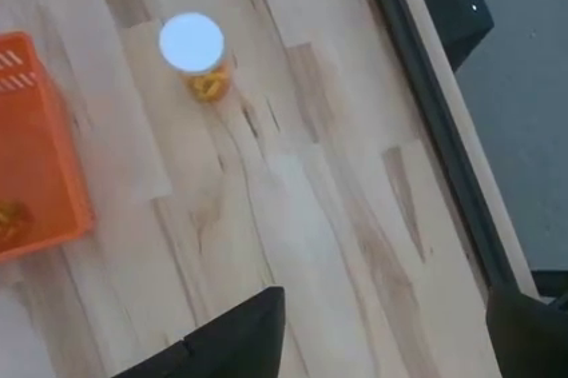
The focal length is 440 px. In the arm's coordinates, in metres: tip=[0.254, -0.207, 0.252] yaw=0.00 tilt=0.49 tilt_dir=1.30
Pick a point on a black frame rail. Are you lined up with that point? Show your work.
Black frame rail: at (444, 159)
Going straight down, the gripper lands at: (314, 285)
Error right in the image ≈ 0.113 m
Error up in the image ≈ 0.112 m
Image right, in the arm's axes = (cos(yaw), sin(yaw)) = (cos(0.00), sin(0.00)) = (1.000, 0.000)
Image up, in the arm's axes = (-sin(yaw), cos(yaw)) = (0.000, 1.000)
Move = error right × image right + error up × image up = 0.113 × (1.000, 0.000) + 0.112 × (0.000, 1.000) = (0.113, 0.112) m
Target = tip + move = (0.254, -0.207) + (0.113, 0.112) = (0.367, -0.095) m
Length of the move = √(0.113² + 0.112²) = 0.159 m
Lined up (within 0.02 m)? 0.159 ≥ 0.02, so no
